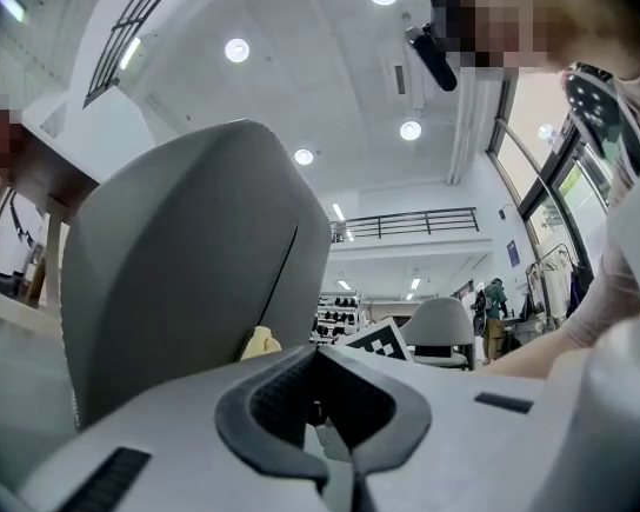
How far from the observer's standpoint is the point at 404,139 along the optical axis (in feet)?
15.088

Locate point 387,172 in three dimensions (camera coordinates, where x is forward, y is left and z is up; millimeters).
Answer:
(5400, -2239, 2772)

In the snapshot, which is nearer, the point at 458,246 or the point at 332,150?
the point at 458,246

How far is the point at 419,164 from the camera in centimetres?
502.7

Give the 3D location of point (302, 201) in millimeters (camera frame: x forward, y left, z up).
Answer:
(292, 29, 91)

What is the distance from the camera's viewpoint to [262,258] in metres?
0.225

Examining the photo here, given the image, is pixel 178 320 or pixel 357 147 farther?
pixel 357 147

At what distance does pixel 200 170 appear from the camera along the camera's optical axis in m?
0.142

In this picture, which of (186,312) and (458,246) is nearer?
(186,312)

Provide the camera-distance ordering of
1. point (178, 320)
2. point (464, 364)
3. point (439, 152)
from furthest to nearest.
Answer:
point (439, 152), point (464, 364), point (178, 320)

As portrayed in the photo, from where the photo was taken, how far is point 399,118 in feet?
13.197

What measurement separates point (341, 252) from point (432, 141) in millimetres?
4415

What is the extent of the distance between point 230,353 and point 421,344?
1.078m

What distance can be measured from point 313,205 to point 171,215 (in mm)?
235

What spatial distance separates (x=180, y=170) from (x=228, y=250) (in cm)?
9.5

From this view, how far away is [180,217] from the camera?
0.135 metres

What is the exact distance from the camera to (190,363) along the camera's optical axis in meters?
0.145

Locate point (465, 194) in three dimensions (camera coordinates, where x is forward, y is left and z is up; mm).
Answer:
(4266, -4268, 1818)

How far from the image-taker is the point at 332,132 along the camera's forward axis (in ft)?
15.686

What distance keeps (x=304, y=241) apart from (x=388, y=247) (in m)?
4.402

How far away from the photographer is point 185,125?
4337mm

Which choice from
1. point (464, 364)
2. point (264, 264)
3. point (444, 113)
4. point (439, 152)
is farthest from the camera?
point (439, 152)

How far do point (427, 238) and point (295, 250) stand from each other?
4565mm
